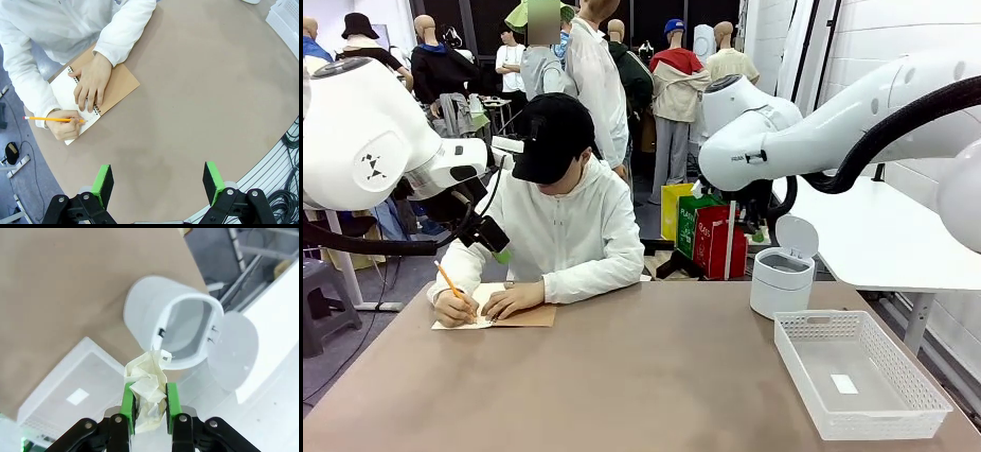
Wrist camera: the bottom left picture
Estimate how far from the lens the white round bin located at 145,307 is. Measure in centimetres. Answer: It's about 28.6cm away.
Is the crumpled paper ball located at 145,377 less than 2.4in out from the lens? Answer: no
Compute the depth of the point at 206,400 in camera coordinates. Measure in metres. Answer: The depth is 1.470m.
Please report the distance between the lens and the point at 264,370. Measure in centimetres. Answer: It's about 86.6cm away.
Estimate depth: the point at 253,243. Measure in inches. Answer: Looks like 60.3in.
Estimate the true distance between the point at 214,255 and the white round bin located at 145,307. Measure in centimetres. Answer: Roughly 143.5cm.
